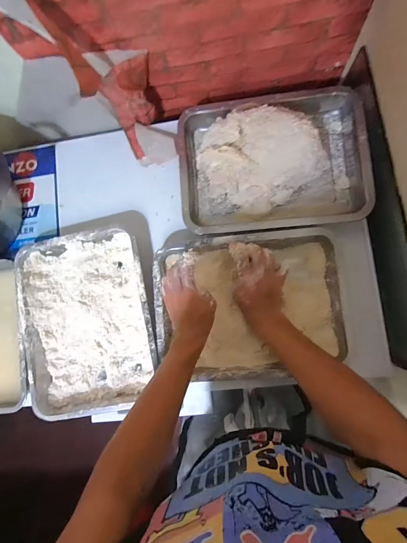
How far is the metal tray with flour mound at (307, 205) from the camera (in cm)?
51.9
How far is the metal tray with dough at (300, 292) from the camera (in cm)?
53.2
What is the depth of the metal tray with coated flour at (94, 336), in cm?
56.4
